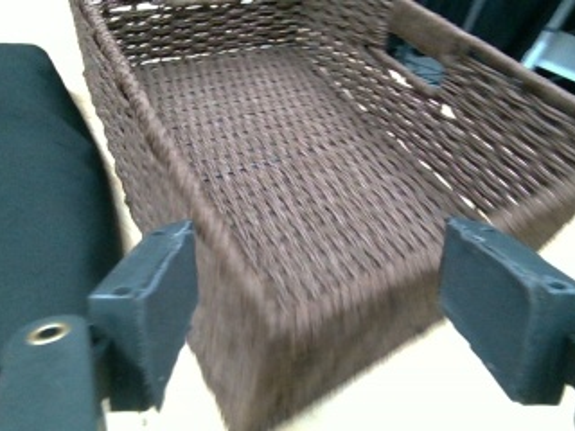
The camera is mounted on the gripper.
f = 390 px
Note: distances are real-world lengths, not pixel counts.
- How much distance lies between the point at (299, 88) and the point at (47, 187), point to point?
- Around 0.276 metres.
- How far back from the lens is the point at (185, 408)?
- Around 0.206 metres.
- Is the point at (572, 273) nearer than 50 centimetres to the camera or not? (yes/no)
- Yes.
